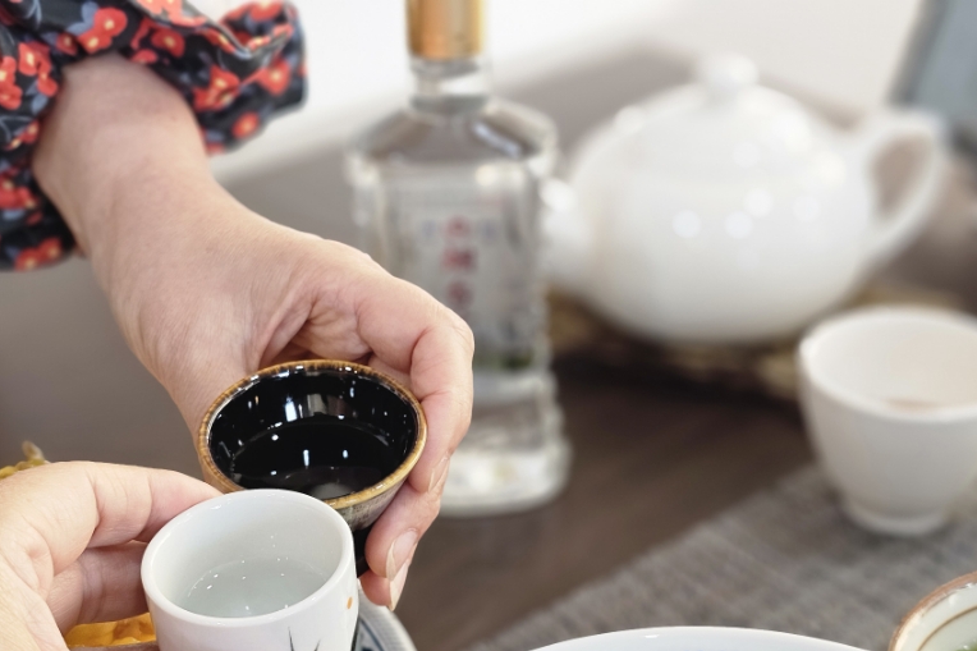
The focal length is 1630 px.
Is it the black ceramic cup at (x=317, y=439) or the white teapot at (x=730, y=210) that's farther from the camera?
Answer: The white teapot.
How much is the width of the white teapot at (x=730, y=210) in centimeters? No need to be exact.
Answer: Roughly 17 cm.
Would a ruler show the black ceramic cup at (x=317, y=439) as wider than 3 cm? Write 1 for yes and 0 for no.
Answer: 1
